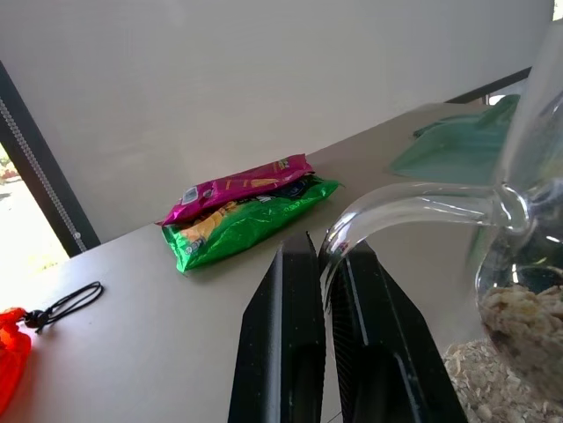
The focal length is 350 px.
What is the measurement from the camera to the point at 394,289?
2.77 inches

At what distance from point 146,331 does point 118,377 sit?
4.5 cm

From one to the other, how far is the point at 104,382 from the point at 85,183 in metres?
0.426

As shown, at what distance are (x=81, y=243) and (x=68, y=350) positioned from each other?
0.381 metres

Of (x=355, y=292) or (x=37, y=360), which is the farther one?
(x=37, y=360)

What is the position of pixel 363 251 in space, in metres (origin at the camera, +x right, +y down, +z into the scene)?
(0.018, 0.009, 0.078)

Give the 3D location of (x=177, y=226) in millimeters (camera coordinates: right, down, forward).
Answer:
(-132, 18, 430)

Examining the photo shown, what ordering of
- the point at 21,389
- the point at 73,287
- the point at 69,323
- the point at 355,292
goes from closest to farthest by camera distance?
the point at 355,292, the point at 21,389, the point at 69,323, the point at 73,287

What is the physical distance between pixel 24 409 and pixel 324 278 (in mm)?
275

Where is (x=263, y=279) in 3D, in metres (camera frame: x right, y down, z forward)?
(-0.004, 0.014, 0.073)

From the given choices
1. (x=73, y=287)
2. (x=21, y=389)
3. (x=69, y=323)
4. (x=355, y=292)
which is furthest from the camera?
(x=73, y=287)

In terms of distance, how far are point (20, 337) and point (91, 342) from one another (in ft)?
0.204

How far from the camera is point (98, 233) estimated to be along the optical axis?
605 millimetres

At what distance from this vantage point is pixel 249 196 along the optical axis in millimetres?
423

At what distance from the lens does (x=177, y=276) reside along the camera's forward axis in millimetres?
348

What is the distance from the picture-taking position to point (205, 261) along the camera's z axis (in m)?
0.349

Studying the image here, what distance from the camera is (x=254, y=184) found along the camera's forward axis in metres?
0.436

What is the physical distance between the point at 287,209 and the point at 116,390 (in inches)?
9.26

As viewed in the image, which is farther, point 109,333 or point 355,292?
point 109,333

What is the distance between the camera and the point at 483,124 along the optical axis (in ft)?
1.503

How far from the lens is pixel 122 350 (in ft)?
0.881

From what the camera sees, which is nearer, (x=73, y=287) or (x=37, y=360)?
(x=37, y=360)

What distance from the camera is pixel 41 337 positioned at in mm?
312
